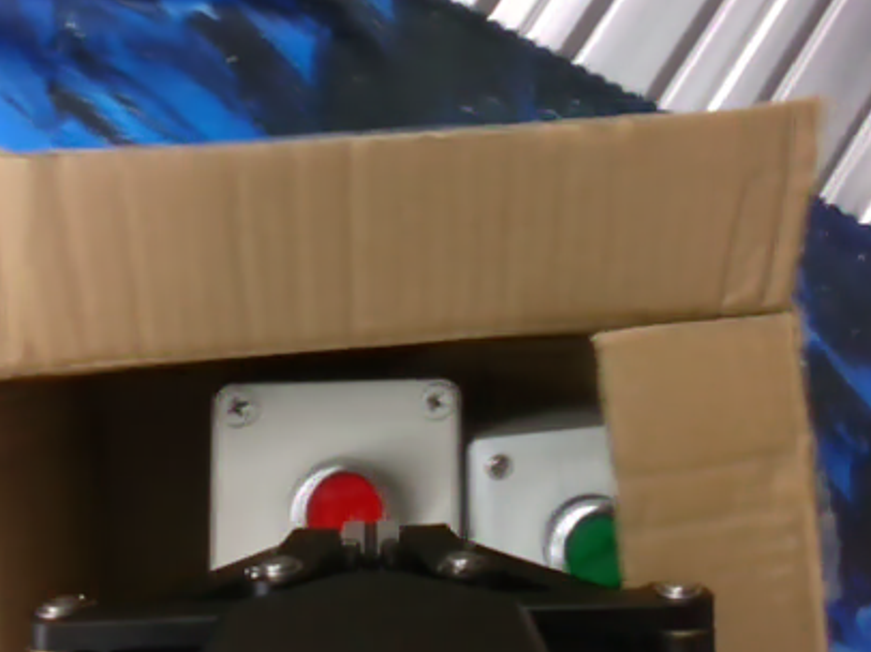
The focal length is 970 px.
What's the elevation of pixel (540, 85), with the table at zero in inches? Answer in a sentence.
Pixel (540, 85) is 0.0in above the table.

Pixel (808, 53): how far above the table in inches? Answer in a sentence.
Relative to the table, the height of pixel (808, 53) is 0.0in.

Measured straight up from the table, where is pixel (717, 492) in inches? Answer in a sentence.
Relative to the table, the height of pixel (717, 492) is 5.9in.

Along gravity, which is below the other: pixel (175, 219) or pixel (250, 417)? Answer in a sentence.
Of pixel (175, 219) and pixel (250, 417), pixel (250, 417) is lower.

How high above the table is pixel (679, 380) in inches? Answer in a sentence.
Relative to the table, the height of pixel (679, 380) is 6.0in.

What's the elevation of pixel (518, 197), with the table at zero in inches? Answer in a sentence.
Measured up from the table, pixel (518, 197) is at 6.5in.

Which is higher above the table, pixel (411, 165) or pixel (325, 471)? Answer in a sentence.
The one that's higher is pixel (411, 165).

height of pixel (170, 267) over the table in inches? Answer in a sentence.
Pixel (170, 267) is 6.3in above the table.

